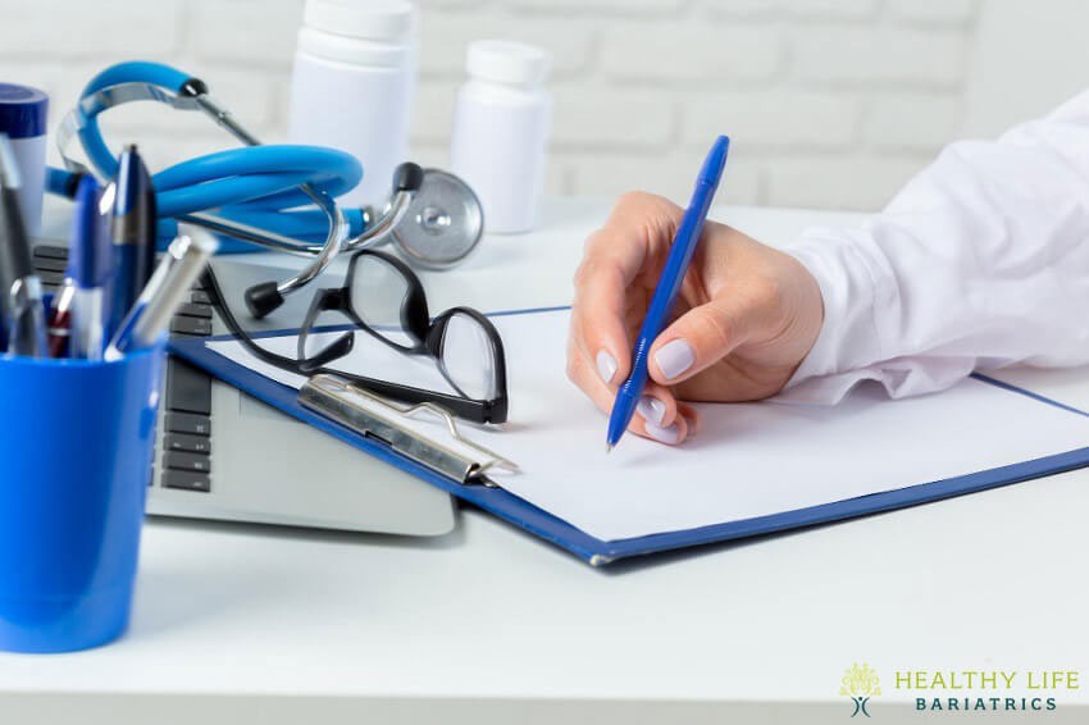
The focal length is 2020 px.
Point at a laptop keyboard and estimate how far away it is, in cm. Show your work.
Location: (178, 386)
Edges: (65, 247), (209, 491)
Span in the image = √((209 - 65)² + (491 - 247)²) = 283 px
Actual span ≈ 12.2 cm
Distance = focal length × actual span / span in the image = 2020 × 12.2 / 283 = 87.1 cm
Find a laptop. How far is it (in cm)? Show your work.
Location: (262, 438)
Edges: (39, 246), (438, 534)
Span in the image = √((438 - 39)² + (534 - 246)²) = 492 px
Actual span ≈ 20.5 cm
Distance = focal length × actual span / span in the image = 2020 × 20.5 / 492 = 84.2 cm
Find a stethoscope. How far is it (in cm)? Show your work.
Location: (270, 188)
Edges: (63, 123), (470, 250)
Span in the image = √((470 - 63)² + (250 - 123)²) = 426 px
Actual span ≈ 24.0 cm
Distance = focal length × actual span / span in the image = 2020 × 24.0 / 426 = 113.8 cm
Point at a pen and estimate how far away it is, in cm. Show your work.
Location: (666, 290)
Edges: (607, 448), (723, 136)
Span in the image = √((723 - 607)² + (448 - 136)²) = 333 px
Actual span ≈ 15.2 cm
Distance = focal length × actual span / span in the image = 2020 × 15.2 / 333 = 92.2 cm
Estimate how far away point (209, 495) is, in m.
0.811
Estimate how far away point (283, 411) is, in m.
0.888
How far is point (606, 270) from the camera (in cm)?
95.9
